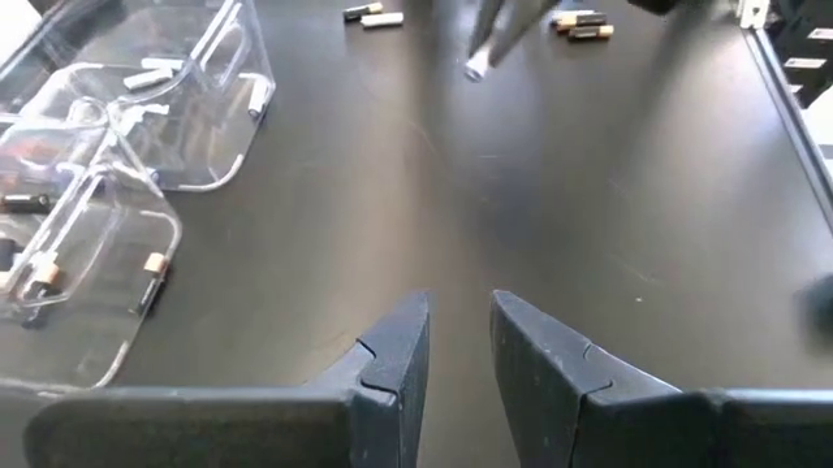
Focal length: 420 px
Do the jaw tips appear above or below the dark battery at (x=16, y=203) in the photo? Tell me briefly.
In the photo, the jaw tips are below the dark battery at (x=16, y=203).
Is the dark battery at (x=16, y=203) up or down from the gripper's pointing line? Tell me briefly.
The gripper should go down.
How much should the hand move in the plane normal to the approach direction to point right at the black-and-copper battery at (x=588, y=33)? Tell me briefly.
Move the gripper 162 mm right and 107 mm up.
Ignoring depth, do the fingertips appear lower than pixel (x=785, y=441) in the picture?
No.
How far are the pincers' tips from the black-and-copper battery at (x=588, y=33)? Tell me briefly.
About 428 mm from the black-and-copper battery at (x=588, y=33).
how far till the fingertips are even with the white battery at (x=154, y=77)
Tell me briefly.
Around 336 mm forward.
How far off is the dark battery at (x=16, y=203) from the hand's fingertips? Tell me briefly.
About 397 mm straight-line.
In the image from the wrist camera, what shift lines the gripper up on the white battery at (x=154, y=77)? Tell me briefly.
You'd go 270 mm left and 64 mm up.
